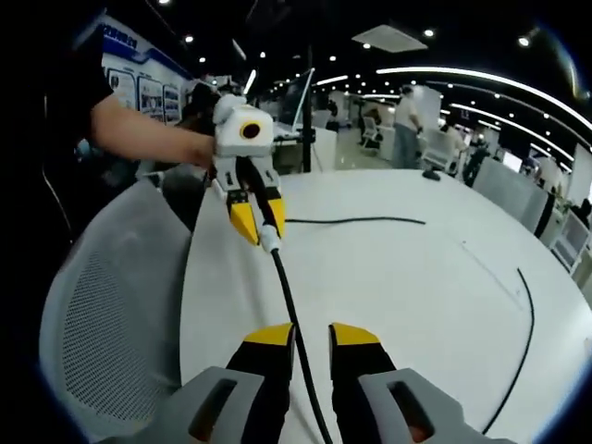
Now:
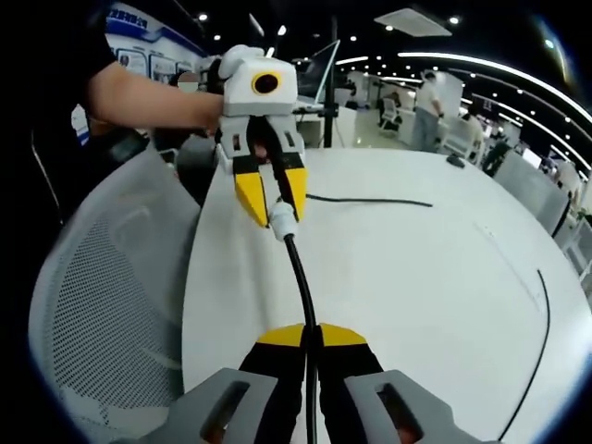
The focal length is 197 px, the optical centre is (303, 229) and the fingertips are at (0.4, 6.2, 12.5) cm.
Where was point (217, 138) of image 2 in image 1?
[212, 173]
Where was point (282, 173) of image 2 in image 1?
[265, 203]
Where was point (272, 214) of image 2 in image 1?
[261, 234]
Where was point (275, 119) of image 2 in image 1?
[257, 160]
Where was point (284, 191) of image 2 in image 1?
[267, 217]
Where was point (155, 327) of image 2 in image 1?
[153, 342]
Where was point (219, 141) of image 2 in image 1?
[215, 177]
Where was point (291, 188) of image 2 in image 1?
[274, 214]
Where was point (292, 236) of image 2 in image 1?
[277, 250]
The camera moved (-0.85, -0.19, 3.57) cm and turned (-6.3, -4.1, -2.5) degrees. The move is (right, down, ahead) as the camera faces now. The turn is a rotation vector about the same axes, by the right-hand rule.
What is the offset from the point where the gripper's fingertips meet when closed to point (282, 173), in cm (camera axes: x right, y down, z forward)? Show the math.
In image 1: (265, 203)
Lens distortion: small
Corrected for the turn = (265, 203) rotated by (6.3, 4.1, 2.5) degrees = (280, 180)
Parallax in y = 180 - 173 = 7 px, too small to triangulate
Depth by eye ≈ 18.3 cm
Right of the camera ≈ -2.0 cm
Down from the camera ≈ -5.4 cm
Offset = (right, down, depth) - fingertips = (-2.0, -5.4, 18.3) - (0.4, 6.2, 12.5) = (-2.4, -11.6, 5.8) cm
Would closing now pinch that exact spot? no
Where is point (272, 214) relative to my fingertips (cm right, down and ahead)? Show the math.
In image 1: (261, 234)
Lens distortion: small
Corrected for the turn = (261, 234) rotated by (6.3, 4.1, 2.5) degrees = (276, 211)
Parallax in x = 276 - 272 = 4 px, too small to triangulate
Depth by eye ≈ 16.4 cm
Right of the camera = (x - centre x) * depth / focal length = (272 - 303) * 16.4 / 197 = -2.6 cm
Down from the camera = (y - centre y) * depth / focal length = (214 - 229) * 16.4 / 197 = -1.2 cm
Offset = (right, down, depth) - fingertips = (-2.6, -1.2, 16.4) - (0.4, 6.2, 12.5) = (-3.0, -7.4, 3.9) cm
Would closing now pinch that exact spot? no
